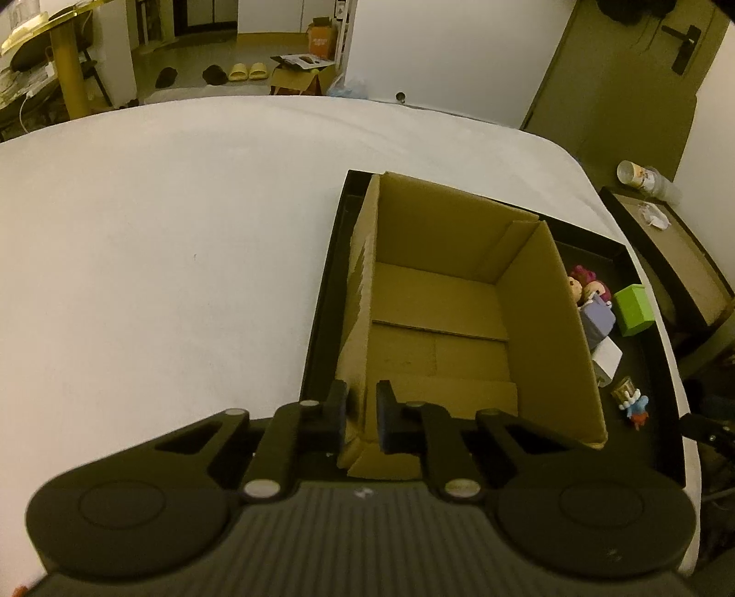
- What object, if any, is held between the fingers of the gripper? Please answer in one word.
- Nothing
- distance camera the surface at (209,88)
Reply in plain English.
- Depth: 1390 mm.
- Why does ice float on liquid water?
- Ice floats because it is less dense than liquid water.
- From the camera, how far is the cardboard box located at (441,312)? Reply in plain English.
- Depth: 307 mm.
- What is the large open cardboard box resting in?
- A black tray
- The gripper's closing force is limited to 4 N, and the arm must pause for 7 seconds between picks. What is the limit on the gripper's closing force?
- The gripper's closing force is limited to 4 N.
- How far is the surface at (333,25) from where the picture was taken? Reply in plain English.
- About 1468 mm from the camera.
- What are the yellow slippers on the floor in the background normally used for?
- Wearing on the feet
